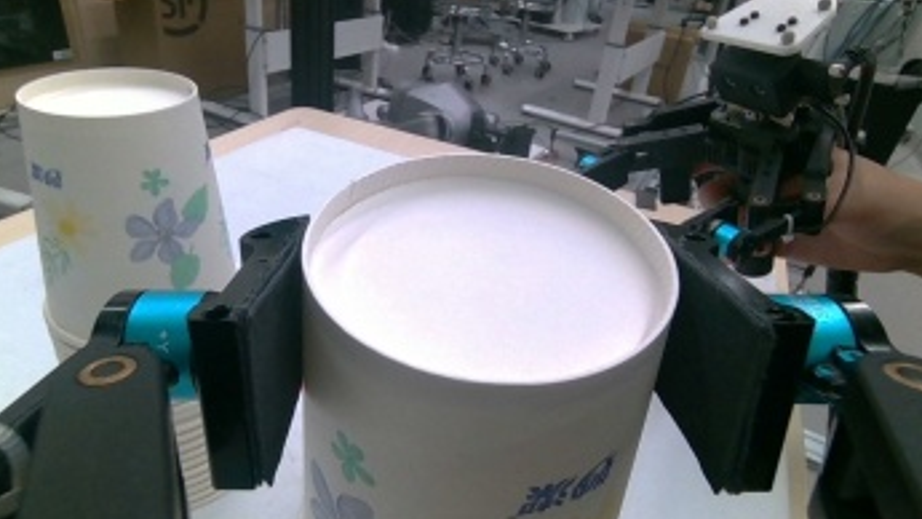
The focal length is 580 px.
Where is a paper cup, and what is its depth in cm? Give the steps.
Pixel: (493, 282)
Endpoints: (304, 364), (654, 367)
Size in the image = √((654 − 304)² + (367 − 364)²) = 350 px
Real size ≈ 5.0 cm
Depth = focal length × real size / size in the image = 580 × 5.0 / 350 = 8.3 cm
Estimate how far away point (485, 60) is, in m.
3.689
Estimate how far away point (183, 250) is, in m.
0.197
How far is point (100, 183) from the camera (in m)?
0.174
